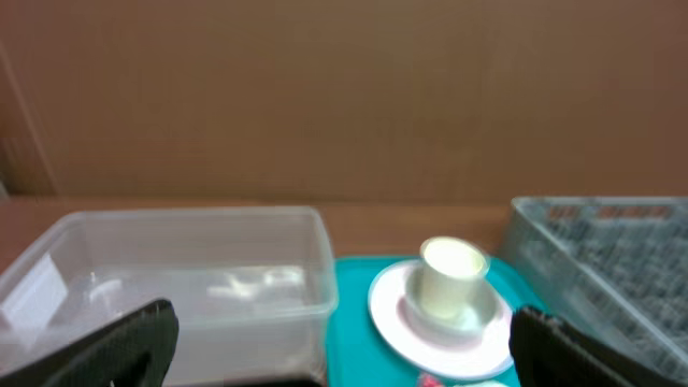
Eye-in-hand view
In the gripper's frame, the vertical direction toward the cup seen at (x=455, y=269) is down.
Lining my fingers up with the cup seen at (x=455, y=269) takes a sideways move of 12.8 cm to the right.
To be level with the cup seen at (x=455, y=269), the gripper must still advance 25.5 cm.
